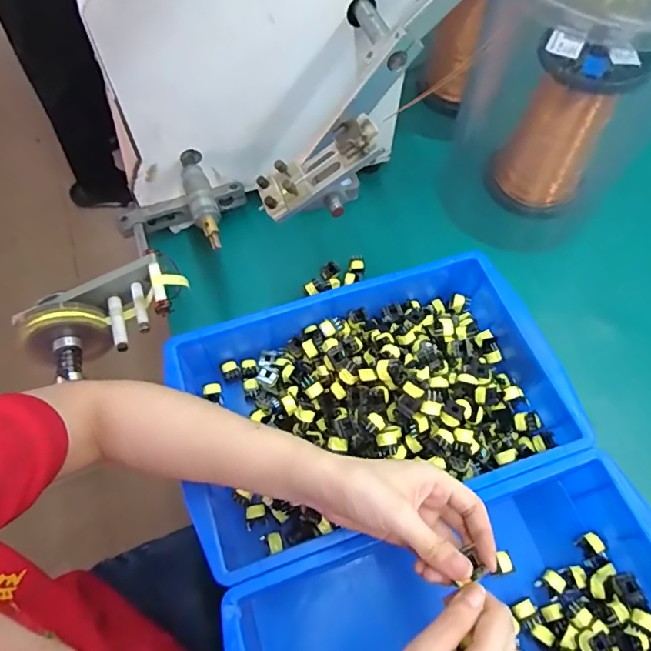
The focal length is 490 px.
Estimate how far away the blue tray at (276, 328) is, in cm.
49.3
